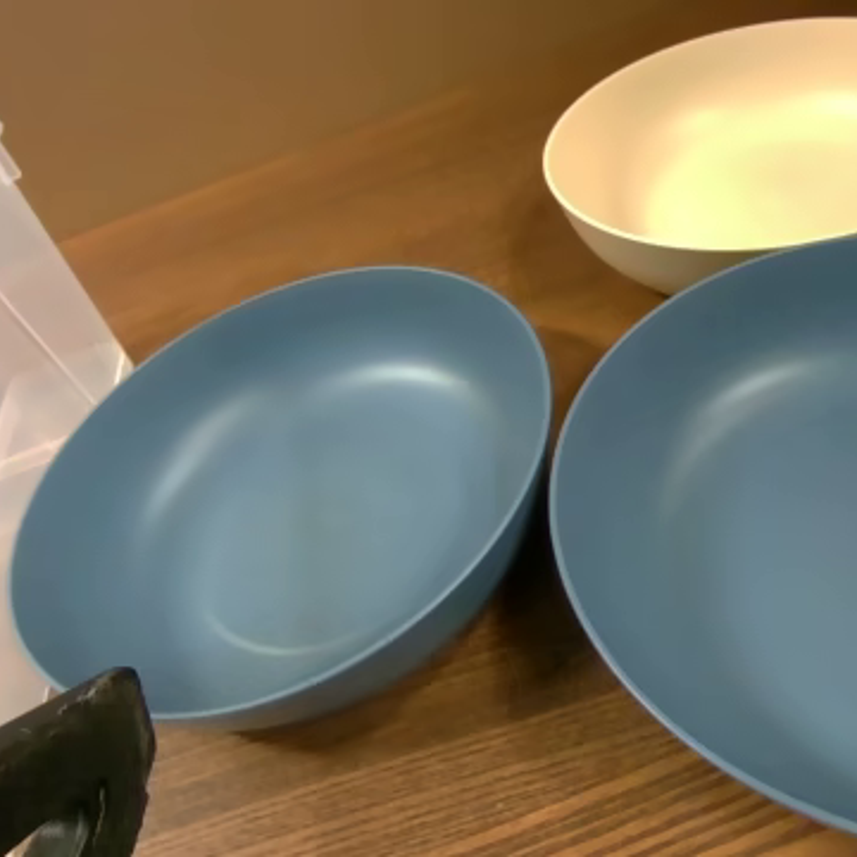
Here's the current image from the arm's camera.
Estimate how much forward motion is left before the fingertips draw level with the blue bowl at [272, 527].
19.3 centimeters
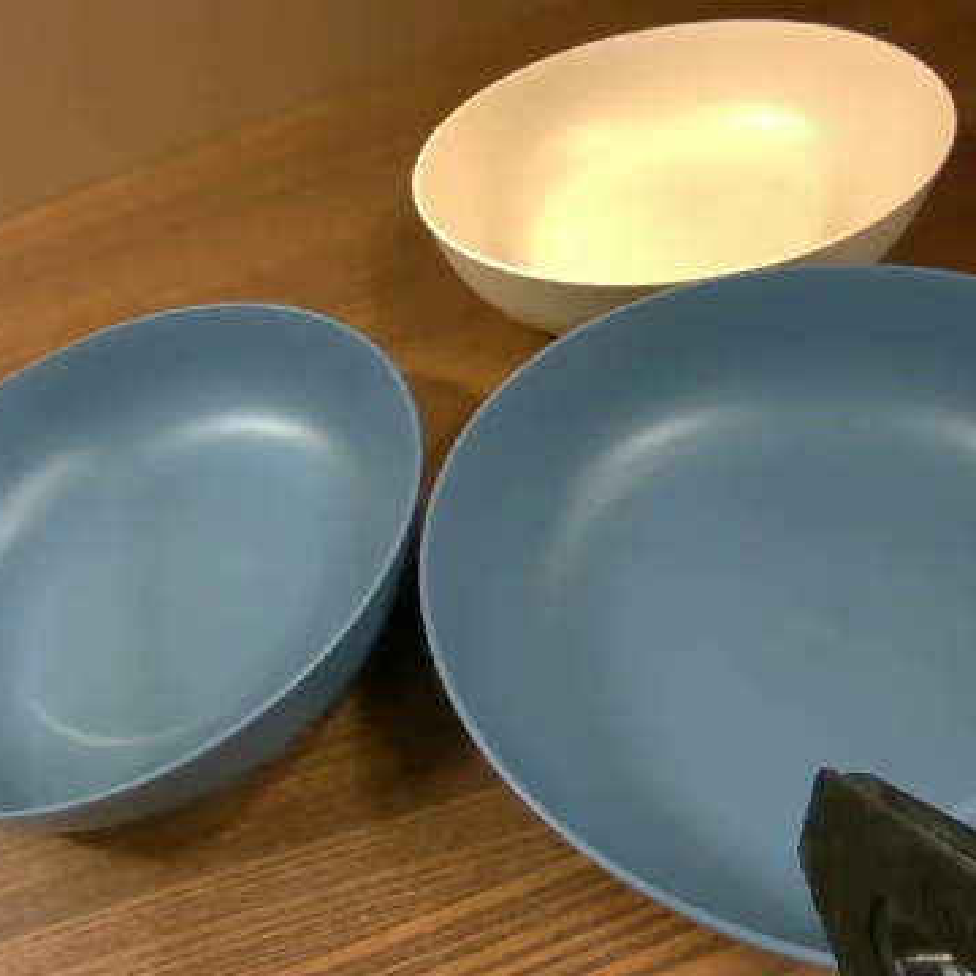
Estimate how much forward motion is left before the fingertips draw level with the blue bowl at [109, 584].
19.9 centimeters
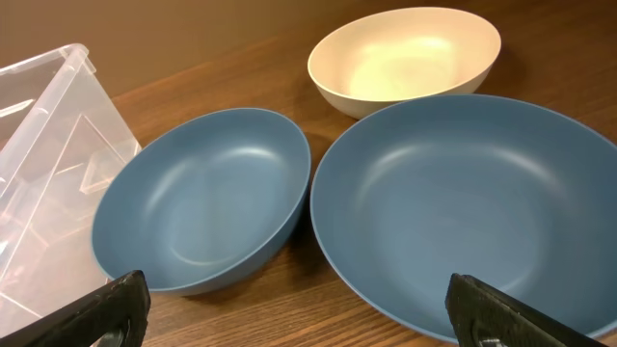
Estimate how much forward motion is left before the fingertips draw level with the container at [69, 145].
19.0 centimeters
